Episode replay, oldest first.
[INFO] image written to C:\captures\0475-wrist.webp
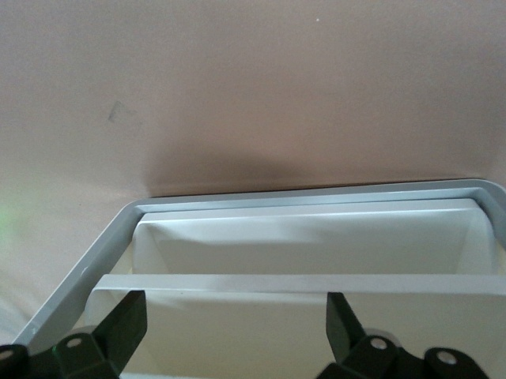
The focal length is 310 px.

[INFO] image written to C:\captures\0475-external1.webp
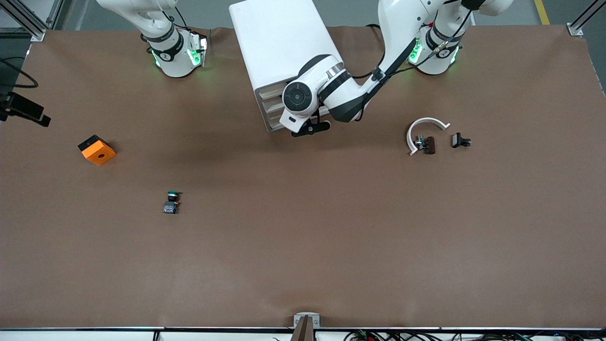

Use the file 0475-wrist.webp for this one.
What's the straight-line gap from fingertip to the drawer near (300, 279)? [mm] 40
